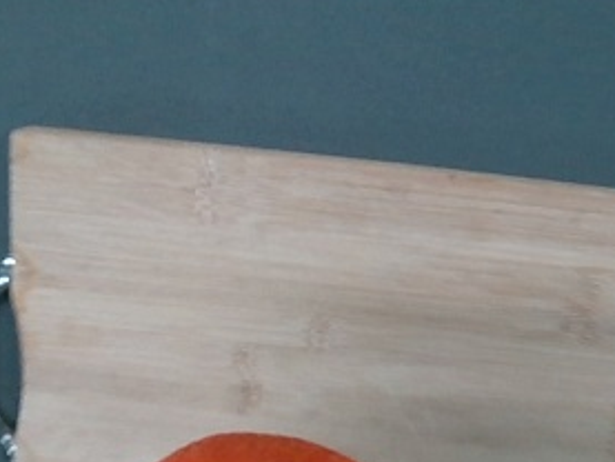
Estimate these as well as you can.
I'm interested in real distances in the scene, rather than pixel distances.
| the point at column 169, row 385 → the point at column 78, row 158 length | 0.12 metres |
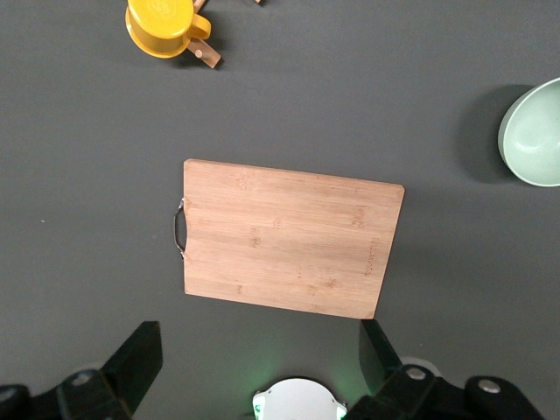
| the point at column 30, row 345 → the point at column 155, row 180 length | 0.46 metres |
